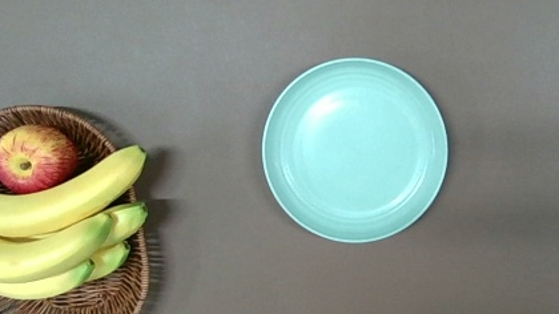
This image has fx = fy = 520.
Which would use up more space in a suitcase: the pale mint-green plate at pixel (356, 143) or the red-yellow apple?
The pale mint-green plate
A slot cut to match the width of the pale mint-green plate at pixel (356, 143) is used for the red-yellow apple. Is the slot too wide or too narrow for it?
Too wide
